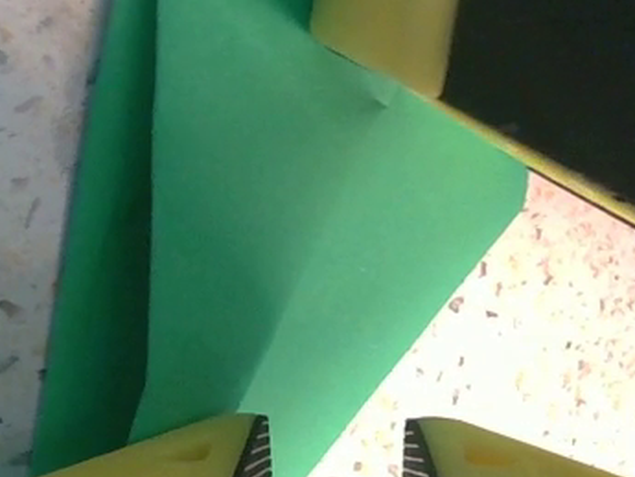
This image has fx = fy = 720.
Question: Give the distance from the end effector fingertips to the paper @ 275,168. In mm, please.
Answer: 40 millimetres.

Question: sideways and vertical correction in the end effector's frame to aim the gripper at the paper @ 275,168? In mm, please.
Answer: Left 9 millimetres / up 28 millimetres.

